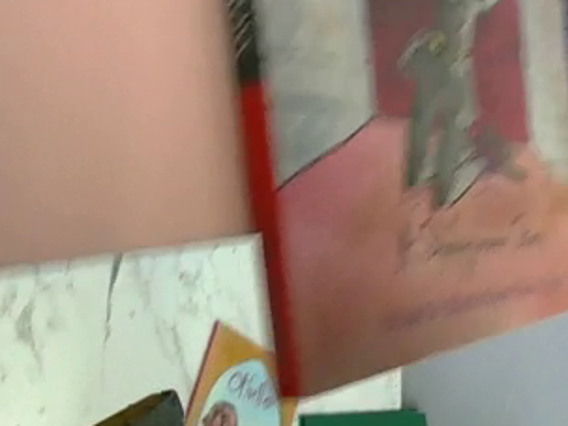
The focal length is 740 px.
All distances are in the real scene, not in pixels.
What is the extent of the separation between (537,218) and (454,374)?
90.8cm

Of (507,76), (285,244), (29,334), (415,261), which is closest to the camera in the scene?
(285,244)

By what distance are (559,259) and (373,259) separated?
82 mm

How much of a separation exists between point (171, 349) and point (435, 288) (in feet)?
1.784

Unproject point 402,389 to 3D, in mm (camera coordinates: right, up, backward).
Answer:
(176, -265, -1079)

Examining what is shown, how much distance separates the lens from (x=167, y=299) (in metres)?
0.662

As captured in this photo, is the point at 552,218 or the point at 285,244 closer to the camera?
the point at 285,244

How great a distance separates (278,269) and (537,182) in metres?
0.095

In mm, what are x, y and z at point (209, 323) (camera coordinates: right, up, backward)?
(-69, -104, -700)

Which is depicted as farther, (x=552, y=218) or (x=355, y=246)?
(x=552, y=218)

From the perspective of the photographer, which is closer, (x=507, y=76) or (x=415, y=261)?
(x=415, y=261)

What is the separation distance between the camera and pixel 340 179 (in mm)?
123

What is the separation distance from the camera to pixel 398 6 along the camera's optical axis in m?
0.140

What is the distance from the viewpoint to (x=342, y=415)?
2.823 ft

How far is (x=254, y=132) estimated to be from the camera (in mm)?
112

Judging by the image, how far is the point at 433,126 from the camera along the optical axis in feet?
0.481

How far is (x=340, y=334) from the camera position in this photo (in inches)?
4.63

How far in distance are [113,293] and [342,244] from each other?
52.0cm

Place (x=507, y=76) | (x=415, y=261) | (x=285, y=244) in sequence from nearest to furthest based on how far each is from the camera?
(x=285, y=244) < (x=415, y=261) < (x=507, y=76)

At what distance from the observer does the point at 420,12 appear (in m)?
0.146

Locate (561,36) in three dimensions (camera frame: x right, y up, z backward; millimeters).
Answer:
(76, 48, -199)

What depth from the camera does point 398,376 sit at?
39.05 inches

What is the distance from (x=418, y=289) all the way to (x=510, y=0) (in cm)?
8.2
